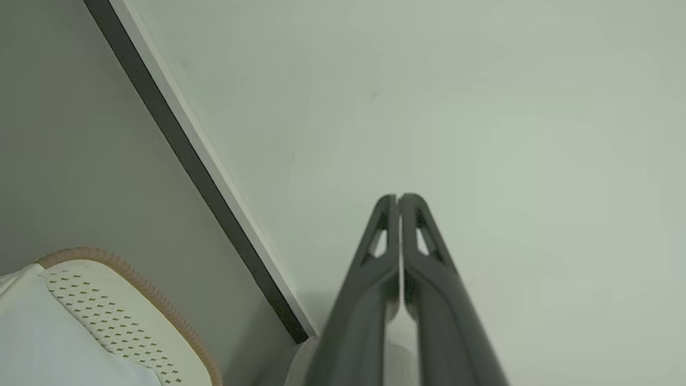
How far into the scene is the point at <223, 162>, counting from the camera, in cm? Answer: 71.0cm
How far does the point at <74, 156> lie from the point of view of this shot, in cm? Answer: 54.6cm
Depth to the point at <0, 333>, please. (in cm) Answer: 38.5cm
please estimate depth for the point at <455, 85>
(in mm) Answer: 541mm
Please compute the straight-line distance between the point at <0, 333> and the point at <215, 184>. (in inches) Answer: 15.0in
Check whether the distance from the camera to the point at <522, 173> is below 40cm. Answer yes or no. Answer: no
